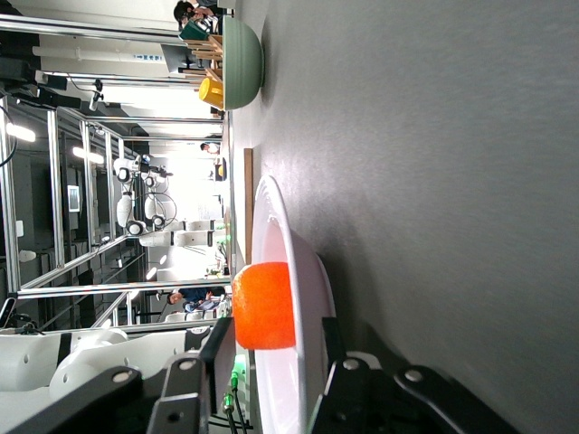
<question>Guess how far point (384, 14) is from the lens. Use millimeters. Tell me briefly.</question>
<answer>Measured from the camera, point (384, 14) is 143mm away.</answer>
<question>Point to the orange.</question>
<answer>(264, 306)</answer>
